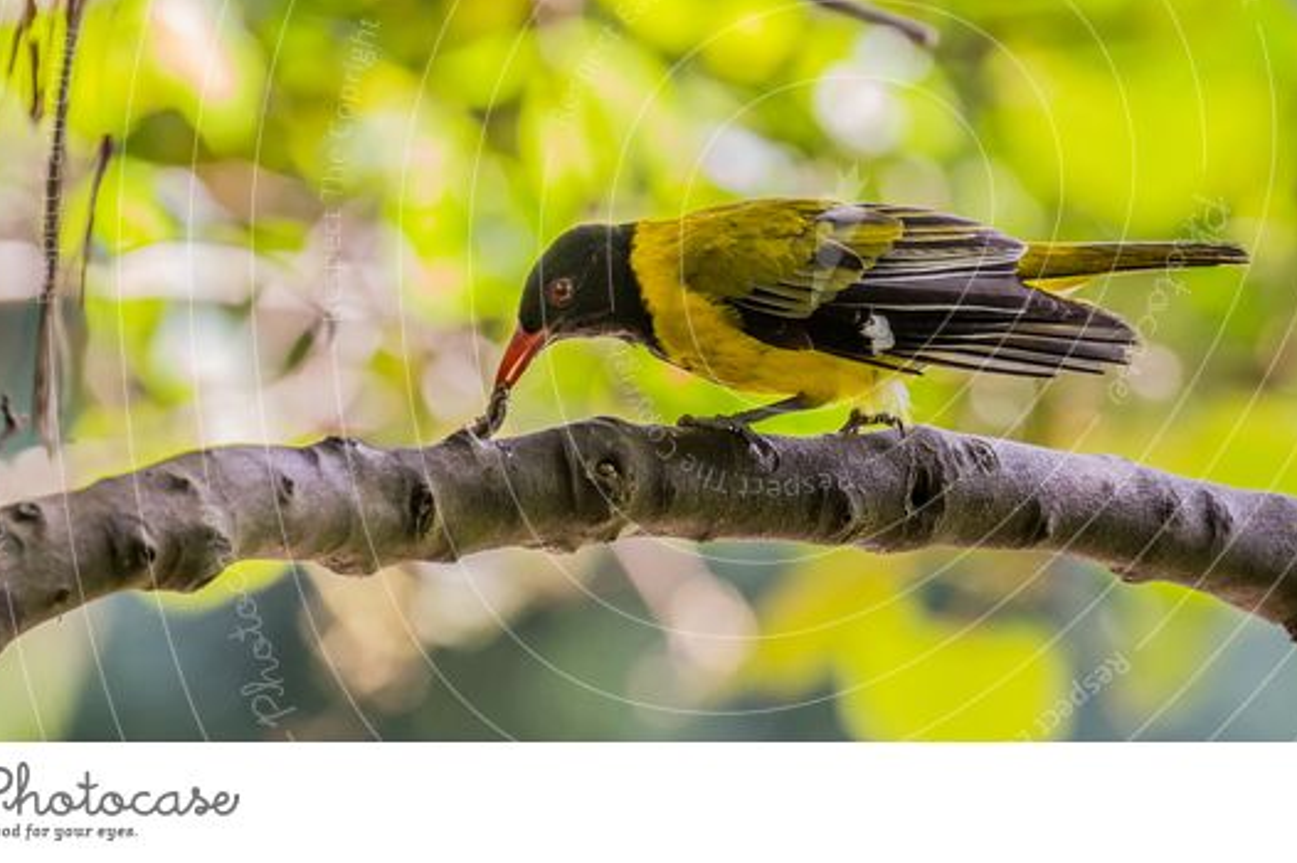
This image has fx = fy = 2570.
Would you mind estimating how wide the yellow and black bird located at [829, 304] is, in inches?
2.4 in
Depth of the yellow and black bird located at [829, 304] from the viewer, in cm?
69.4 cm
